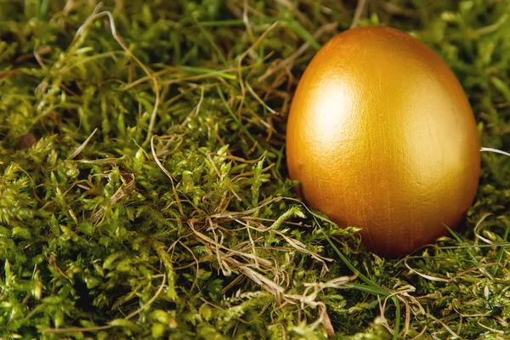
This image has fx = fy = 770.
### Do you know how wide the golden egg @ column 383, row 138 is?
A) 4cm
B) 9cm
A

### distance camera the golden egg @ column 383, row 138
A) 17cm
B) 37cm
A

